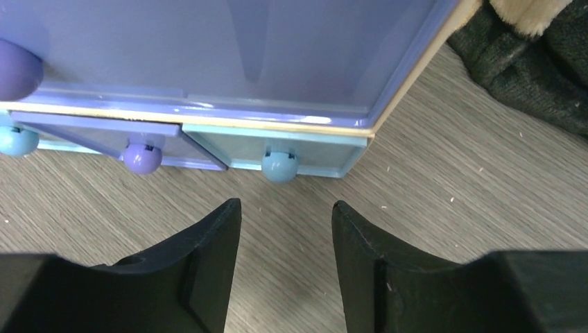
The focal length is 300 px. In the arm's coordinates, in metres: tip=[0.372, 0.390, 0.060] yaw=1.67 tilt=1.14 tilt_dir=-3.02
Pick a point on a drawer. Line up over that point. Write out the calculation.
Drawer: pixel (115, 139)
Spot straight below the gripper: (288, 215)
Error right in the image ≈ -0.078 m
Error up in the image ≈ 0.030 m
Image right, in the arm's axes = (cos(yaw), sin(yaw)) = (cos(1.67), sin(1.67)) = (-0.099, 0.995)
Image up, in the arm's axes = (-sin(yaw), cos(yaw)) = (-0.995, -0.099)
Move = error right × image right + error up × image up = -0.078 × (-0.099, 0.995) + 0.030 × (-0.995, -0.099) = (-0.022, -0.081) m
New position = tip + move = (0.372, 0.390) + (-0.022, -0.081) = (0.350, 0.309) m
Length of the move = √((-0.022)² + (-0.081)²) = 0.084 m
Lined up before moving (within 0.02 m)? 0.084 ≥ 0.02, so no
